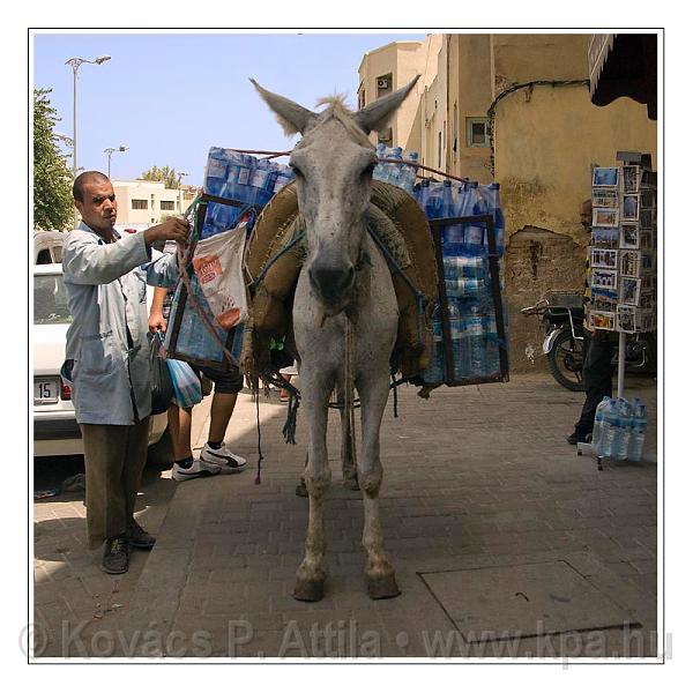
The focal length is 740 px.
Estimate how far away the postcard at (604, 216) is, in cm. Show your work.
Edges: (592, 217), (618, 217)
True size ≈ 22.2 cm
Apparent size = 618 − 592 = 26 px
Distance = focal length × true size / apparent size = 740 × 22.2 / 26 = 631.8 cm
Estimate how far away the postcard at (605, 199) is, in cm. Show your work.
Edges: (592, 197), (618, 198)
True size ≈ 22.3 cm
Apparent size = √((618 − 592)² + (198 − 197)²) = 26 px
Distance = focal length × true size / apparent size = 740 × 22.3 / 26 = 634.7 cm
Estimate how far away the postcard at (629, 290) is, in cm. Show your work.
Edges: (629, 277), (629, 304)
True size ≈ 21.8 cm
Apparent size = 304 − 277 = 27 px
Distance = focal length × true size / apparent size = 740 × 21.8 / 27 = 597.5 cm
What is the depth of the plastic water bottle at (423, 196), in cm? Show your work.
Edges: (428, 179), (425, 213)
True size ≈ 21.6 cm
Apparent size = √((428 − 425)² + (213 − 179)²) = 34 px
Distance = focal length × true size / apparent size = 740 × 21.6 / 34 = 470.1 cm
